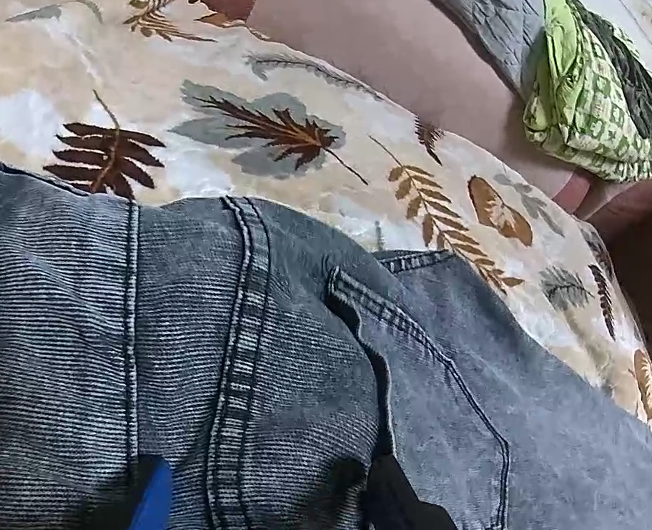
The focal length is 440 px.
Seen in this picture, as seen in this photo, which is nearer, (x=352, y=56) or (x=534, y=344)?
(x=534, y=344)

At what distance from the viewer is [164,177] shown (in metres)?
0.216

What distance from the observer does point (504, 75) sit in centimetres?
61.8

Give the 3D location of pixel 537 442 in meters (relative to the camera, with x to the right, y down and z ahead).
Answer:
(0.135, 0.101, 0.233)

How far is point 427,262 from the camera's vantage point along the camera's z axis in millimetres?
253

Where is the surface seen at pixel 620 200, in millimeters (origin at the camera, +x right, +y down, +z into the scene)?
(633, -170, 788)

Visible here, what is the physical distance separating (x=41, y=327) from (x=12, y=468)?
0.127 feet

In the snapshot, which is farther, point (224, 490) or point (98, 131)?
point (98, 131)

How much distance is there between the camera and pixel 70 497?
0.079 meters

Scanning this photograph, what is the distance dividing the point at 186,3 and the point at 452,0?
363 mm

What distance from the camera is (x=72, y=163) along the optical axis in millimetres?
186

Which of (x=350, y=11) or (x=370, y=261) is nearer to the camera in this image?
(x=370, y=261)

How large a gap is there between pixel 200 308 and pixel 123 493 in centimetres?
5.7

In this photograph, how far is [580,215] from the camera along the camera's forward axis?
0.830 m

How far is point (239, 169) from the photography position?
0.831 ft

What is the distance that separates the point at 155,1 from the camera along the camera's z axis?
359 millimetres

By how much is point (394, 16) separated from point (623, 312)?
0.584m
